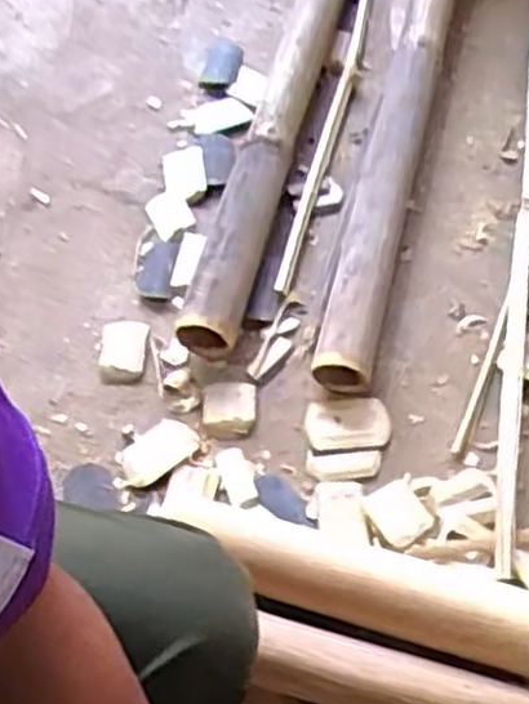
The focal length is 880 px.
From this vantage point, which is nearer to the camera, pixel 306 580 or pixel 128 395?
pixel 306 580

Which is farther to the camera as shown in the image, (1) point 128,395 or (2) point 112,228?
(2) point 112,228

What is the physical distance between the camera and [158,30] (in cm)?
96.7

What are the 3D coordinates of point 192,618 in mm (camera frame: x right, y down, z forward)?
(-35, 129, 427)

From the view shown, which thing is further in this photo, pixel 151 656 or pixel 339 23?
pixel 339 23

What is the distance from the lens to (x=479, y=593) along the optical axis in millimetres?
589

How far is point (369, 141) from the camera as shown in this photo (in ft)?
2.863

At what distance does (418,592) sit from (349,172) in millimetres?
431

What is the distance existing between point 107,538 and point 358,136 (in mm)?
563

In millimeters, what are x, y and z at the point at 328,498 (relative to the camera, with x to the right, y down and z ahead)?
(50, 115, 687)

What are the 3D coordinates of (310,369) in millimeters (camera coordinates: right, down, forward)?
(39, 15, 740)

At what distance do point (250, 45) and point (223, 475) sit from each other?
483mm

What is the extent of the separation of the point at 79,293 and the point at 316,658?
0.399 meters

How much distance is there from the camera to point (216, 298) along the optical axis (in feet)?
2.427

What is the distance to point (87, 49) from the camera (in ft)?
3.131

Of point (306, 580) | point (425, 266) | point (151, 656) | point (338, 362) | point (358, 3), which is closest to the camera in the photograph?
point (151, 656)

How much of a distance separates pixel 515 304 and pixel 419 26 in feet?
1.027

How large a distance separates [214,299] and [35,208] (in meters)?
0.232

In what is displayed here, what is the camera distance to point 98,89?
929mm

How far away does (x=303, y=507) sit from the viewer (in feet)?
2.266

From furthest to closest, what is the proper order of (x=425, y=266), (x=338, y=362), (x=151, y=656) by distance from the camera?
(x=425, y=266) → (x=338, y=362) → (x=151, y=656)

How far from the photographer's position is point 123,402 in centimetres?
74.4

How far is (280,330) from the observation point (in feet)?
2.548
